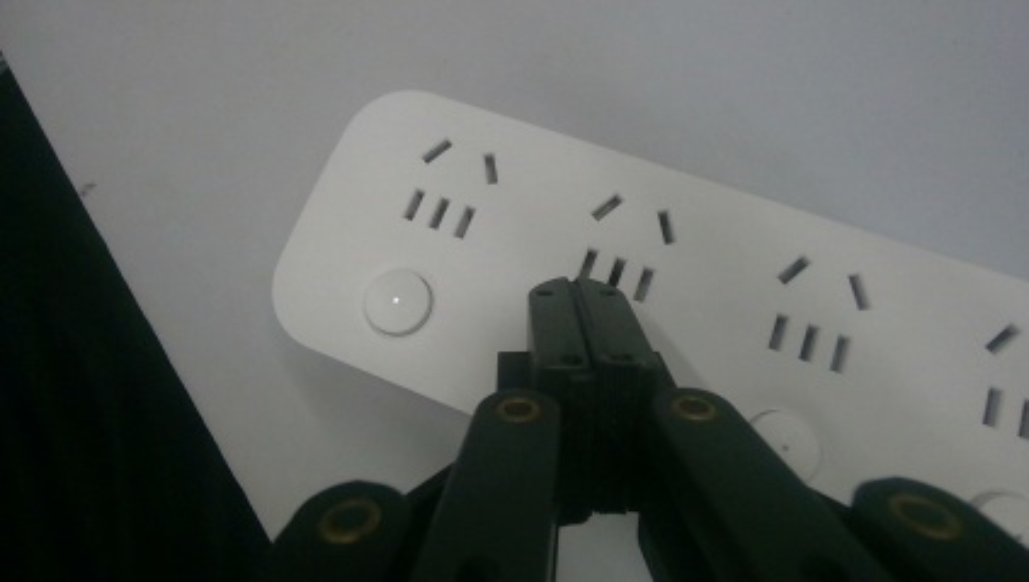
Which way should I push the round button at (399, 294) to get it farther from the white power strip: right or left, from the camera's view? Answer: left
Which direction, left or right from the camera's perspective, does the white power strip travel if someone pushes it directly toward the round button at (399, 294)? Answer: left
